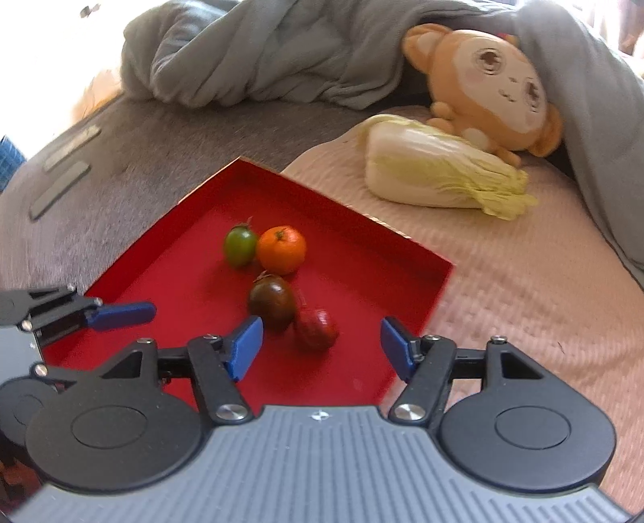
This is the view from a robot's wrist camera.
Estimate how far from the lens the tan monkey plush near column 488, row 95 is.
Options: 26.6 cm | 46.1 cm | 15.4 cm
26.6 cm
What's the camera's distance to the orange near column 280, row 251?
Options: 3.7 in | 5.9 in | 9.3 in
9.3 in
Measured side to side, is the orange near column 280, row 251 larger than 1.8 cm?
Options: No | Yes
Yes
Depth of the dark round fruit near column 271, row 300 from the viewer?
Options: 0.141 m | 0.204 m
0.204 m
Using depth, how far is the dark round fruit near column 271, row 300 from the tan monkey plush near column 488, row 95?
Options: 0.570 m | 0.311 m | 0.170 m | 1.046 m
0.311 m
